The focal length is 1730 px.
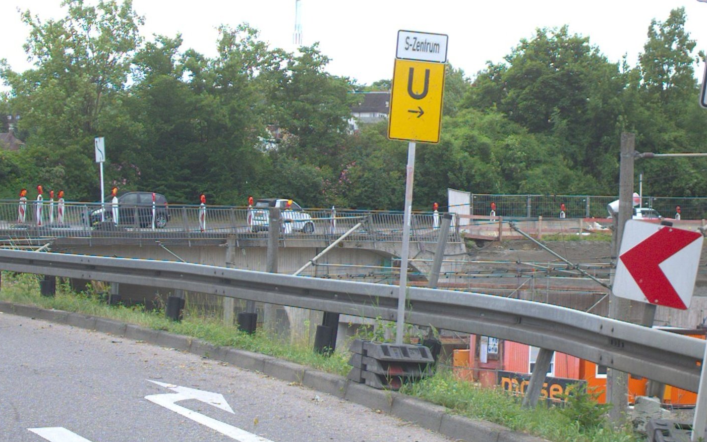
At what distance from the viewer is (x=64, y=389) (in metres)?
14.1

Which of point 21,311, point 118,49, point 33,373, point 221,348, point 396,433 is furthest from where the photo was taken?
point 118,49

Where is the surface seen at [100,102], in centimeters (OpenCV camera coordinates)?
(-1170, -543, 7971)

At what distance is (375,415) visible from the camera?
495 inches

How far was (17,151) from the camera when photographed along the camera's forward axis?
77.1m

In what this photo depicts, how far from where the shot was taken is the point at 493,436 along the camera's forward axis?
423 inches

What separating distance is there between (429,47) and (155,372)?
4.27m

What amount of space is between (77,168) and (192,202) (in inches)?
226

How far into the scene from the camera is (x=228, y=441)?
36.0 feet

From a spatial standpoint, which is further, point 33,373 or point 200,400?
point 33,373

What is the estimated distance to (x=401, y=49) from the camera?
42.8ft

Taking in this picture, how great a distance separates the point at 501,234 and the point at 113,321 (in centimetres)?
5620

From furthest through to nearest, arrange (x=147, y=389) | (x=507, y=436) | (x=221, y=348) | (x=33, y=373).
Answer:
(x=221, y=348) > (x=33, y=373) > (x=147, y=389) > (x=507, y=436)

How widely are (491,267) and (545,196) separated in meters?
7.29

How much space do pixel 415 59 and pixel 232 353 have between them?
14.3 feet

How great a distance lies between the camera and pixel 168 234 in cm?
6233

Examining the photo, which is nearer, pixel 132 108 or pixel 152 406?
pixel 152 406

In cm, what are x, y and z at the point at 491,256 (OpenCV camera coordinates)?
(566, 143, 7107)

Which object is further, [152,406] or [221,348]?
[221,348]

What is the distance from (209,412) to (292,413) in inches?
24.2

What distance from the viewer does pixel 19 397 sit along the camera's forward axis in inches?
528

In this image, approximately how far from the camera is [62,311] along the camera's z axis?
2143 cm

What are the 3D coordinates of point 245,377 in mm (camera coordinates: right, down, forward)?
(-940, 1356, 15083)
